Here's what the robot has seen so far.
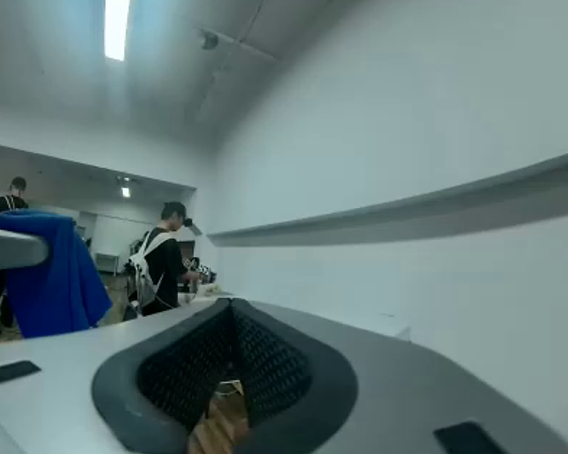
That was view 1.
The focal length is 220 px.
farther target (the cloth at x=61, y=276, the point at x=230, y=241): The point at x=230, y=241
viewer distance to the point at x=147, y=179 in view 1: 251 centimetres
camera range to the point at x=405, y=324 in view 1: 83 centimetres
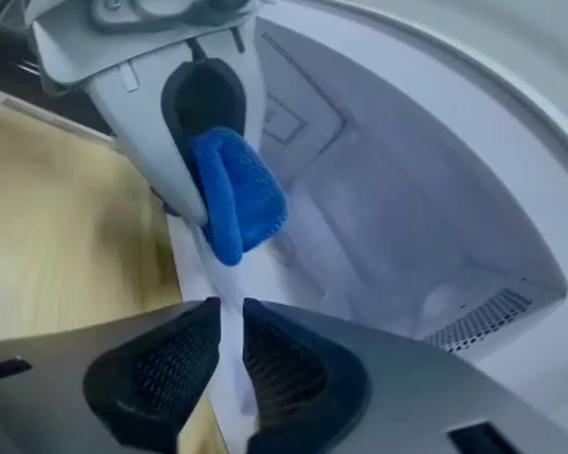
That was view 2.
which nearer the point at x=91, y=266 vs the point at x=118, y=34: The point at x=118, y=34
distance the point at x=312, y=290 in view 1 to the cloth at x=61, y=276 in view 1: 142 centimetres
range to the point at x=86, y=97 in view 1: 182 centimetres
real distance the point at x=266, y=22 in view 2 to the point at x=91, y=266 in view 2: 28 centimetres
